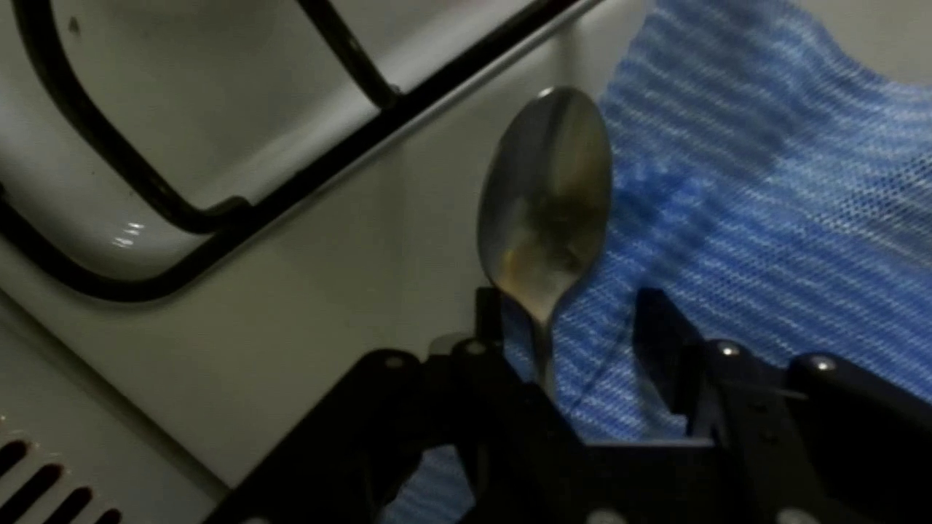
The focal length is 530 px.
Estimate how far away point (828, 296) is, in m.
0.16
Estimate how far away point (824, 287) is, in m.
0.16
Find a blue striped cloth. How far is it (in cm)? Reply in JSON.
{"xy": [764, 239], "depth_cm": 15.9}
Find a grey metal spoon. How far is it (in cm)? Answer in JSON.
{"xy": [545, 225], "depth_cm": 15.0}
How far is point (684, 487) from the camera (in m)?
0.09
